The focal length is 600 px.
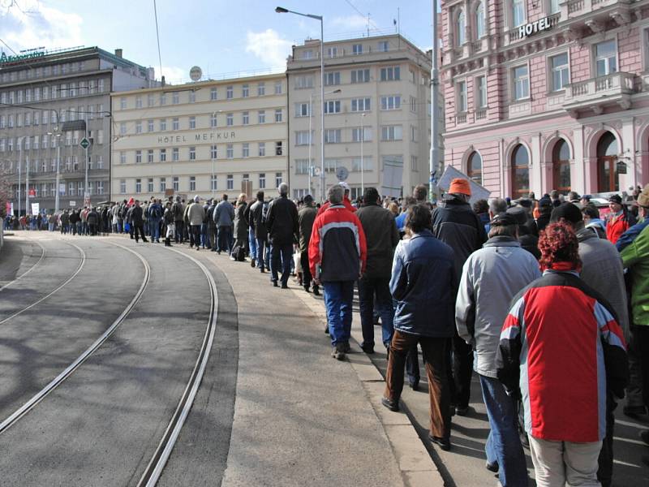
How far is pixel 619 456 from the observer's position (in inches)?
189

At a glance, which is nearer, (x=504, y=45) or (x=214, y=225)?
(x=214, y=225)

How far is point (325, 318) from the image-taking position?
978 centimetres

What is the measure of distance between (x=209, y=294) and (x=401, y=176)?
7.13m

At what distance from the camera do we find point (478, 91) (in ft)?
110

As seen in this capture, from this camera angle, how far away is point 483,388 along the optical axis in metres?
4.27

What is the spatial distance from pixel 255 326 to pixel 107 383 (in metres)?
3.06

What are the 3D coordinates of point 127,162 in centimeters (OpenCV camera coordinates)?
(-2485, -1020, 7531)

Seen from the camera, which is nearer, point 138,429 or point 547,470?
point 547,470

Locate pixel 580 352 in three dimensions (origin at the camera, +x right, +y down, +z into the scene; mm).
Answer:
(1336, 569, 3111)

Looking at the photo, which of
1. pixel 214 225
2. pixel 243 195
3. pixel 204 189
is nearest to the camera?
pixel 243 195

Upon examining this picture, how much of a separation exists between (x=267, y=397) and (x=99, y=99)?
79.9 meters

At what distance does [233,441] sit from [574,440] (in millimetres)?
2735

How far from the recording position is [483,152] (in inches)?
1304

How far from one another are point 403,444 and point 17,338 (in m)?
6.12

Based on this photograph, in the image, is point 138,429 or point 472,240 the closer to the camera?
point 138,429

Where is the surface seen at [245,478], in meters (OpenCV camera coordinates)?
(-0.55, 1.64, 4.16)

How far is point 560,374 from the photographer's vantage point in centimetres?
314

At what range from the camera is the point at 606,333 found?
10.3 feet

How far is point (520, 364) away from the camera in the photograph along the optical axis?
11.0 ft

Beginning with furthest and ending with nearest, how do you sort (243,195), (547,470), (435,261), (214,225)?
(214,225) → (243,195) → (435,261) → (547,470)

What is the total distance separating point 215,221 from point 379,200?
11850 mm

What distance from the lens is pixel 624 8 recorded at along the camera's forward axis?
24.8m
